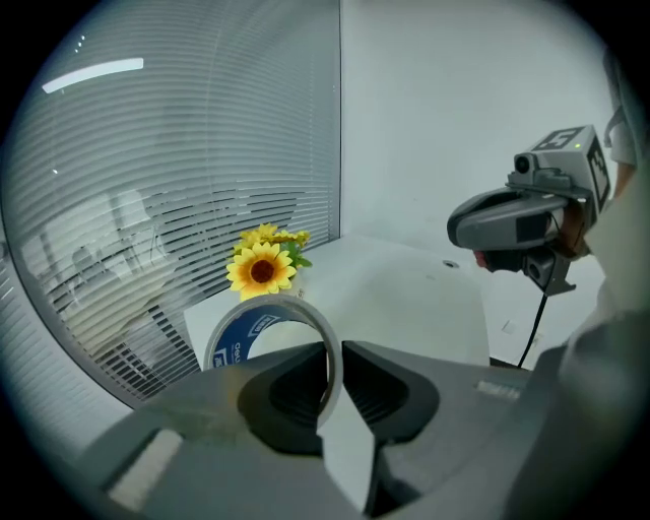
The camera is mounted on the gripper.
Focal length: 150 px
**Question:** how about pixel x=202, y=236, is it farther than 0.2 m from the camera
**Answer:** Yes.

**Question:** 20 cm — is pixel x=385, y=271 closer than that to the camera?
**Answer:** No.

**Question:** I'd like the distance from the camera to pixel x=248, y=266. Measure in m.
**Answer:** 0.209 m.

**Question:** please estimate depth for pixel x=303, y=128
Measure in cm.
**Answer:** 44.2 cm.

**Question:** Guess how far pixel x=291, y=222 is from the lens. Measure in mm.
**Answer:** 554 mm.

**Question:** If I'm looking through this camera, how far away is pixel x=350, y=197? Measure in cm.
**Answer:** 72.1 cm.

